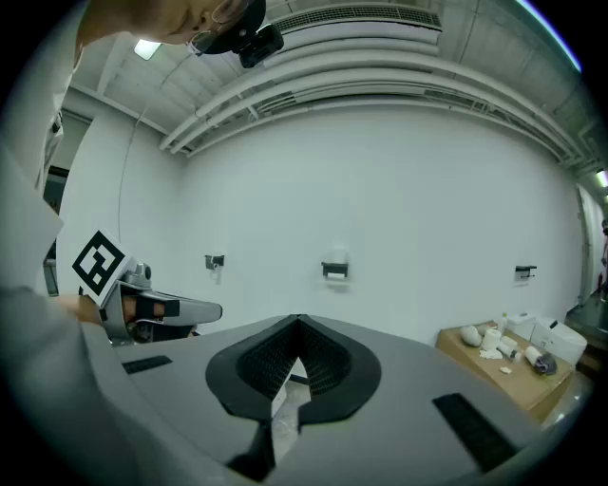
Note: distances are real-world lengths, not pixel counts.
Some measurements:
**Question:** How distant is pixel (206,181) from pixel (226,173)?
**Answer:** 0.354 meters

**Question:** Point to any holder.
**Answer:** (332,271)

